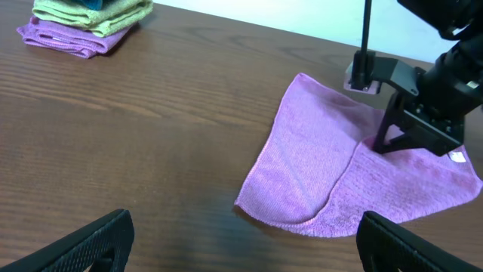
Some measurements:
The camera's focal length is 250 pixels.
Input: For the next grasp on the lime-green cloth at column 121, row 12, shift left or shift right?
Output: left
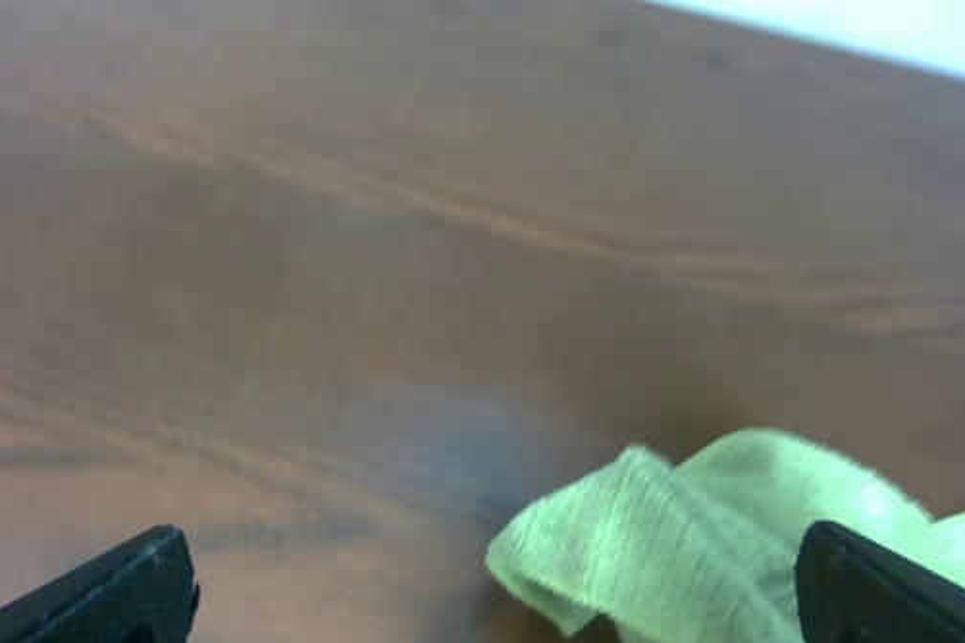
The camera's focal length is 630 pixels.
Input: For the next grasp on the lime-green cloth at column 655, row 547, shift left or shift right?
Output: right
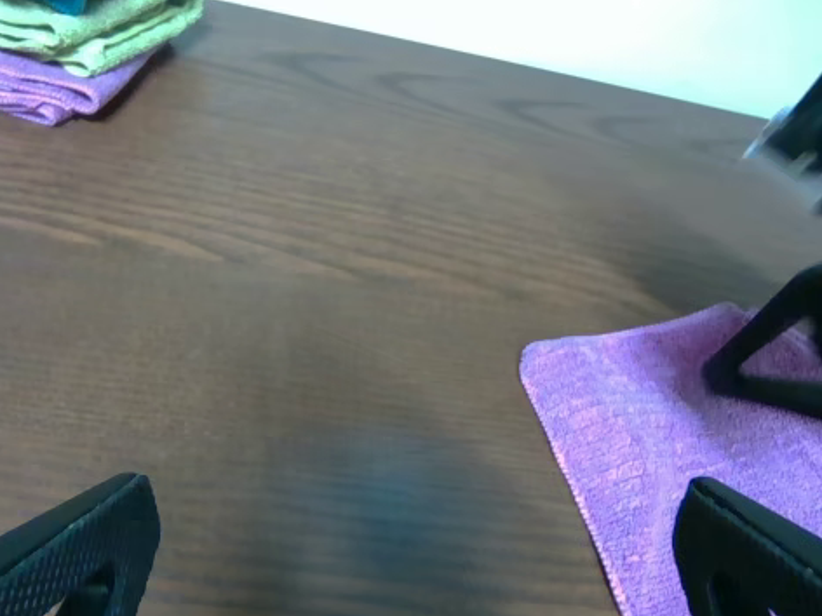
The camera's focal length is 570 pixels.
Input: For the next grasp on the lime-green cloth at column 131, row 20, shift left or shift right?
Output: left
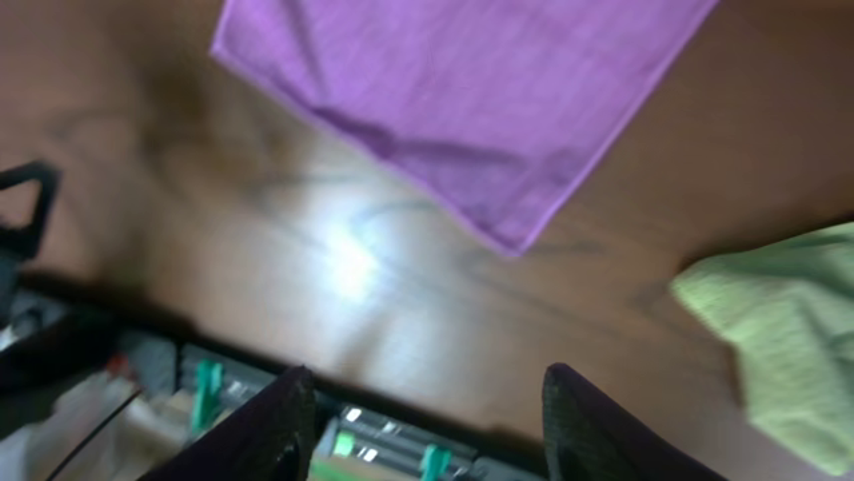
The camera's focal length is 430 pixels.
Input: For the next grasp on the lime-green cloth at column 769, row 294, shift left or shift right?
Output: right
